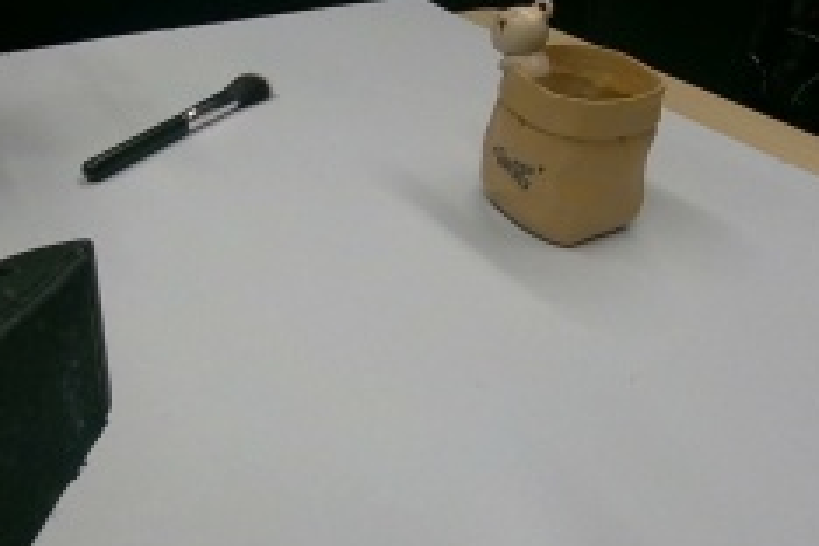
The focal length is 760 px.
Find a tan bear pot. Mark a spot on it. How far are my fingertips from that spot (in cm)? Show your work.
Where the fingertips would meet: at (464, 264), depth ≈ 11.2 cm
Tan bear pot: at (572, 124), depth ≈ 33.3 cm
Ahead = object depth - fingertip depth = 33.3 - 11.2 = 22.1 cm
Right of the fingertips ≈ 6.4 cm
Down from the fingertips ≈ -4.8 cm
Distance = √(ahead² + right² + down²) = √(22.1² + 6.4² + (-4.8)²) = 23.5 cm
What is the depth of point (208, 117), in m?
0.481
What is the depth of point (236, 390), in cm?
27.5
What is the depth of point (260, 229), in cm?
37.3
